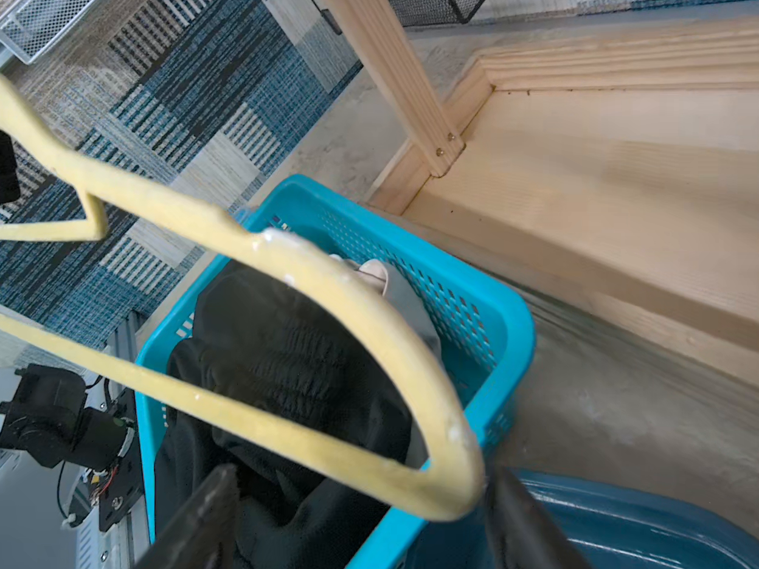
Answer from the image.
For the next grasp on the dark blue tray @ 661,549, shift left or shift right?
Right
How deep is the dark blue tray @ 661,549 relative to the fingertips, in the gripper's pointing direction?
6.0 cm
